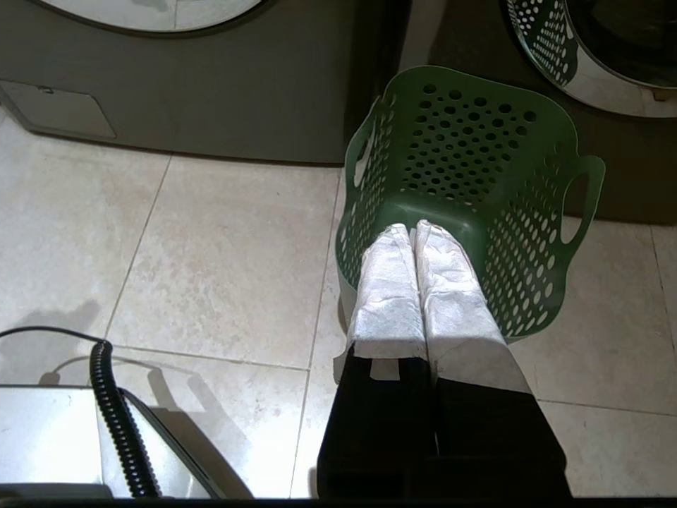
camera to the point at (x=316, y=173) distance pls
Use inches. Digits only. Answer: 37.2
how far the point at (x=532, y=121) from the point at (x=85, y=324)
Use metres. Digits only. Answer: 0.793
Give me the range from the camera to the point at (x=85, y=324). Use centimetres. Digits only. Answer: 79.3
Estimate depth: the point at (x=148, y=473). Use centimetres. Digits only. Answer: 45.7
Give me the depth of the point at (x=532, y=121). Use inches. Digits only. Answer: 26.5
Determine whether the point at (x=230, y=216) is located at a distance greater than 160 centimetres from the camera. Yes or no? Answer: No
